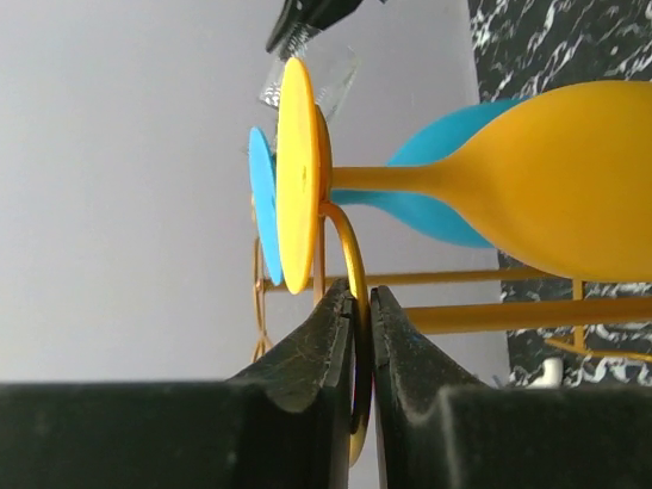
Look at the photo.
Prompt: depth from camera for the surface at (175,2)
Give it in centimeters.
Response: About 67.4 cm

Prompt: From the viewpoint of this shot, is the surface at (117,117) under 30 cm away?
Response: No

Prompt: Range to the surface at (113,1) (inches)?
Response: About 26.0 in

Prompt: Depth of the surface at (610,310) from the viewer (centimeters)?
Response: About 19.4 cm

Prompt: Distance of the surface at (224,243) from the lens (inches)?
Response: About 24.7 in

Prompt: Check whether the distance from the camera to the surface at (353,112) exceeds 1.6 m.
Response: No

